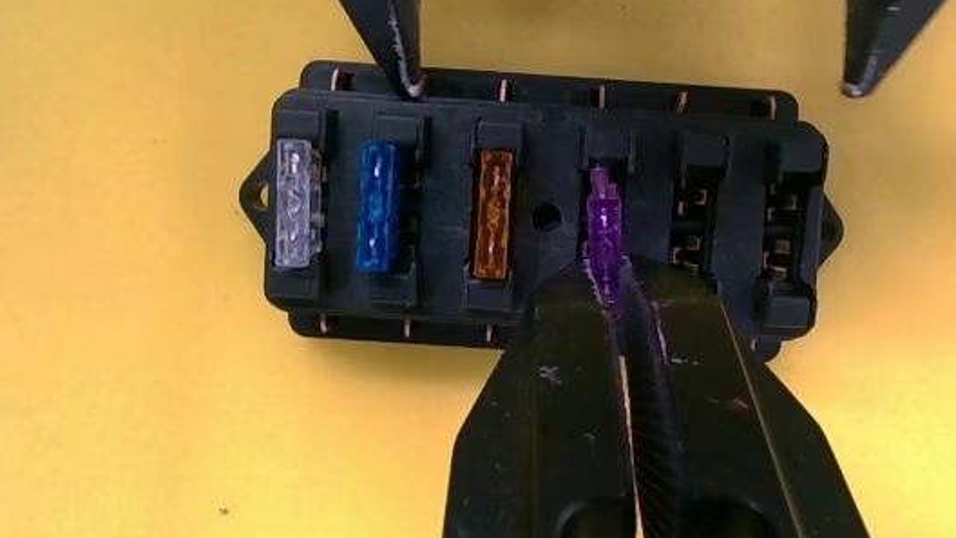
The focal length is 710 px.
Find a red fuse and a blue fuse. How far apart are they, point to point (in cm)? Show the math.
Red fuse: pixel (495, 192), depth ≈ 11.5 cm
Blue fuse: pixel (377, 216), depth ≈ 11.3 cm
Difference in the image plane ≈ 1.9 cm
Depth difference = 11.5 − 11.3 = 0.2 cm
Total distance = √(difference in the image plane² + depth difference²) = √(1.9² + 0.2²) = 1.9 cm
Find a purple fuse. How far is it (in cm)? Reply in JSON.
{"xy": [603, 207], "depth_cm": 11.0}
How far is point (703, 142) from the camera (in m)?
0.116
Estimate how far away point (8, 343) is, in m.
0.136
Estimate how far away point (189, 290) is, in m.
0.136
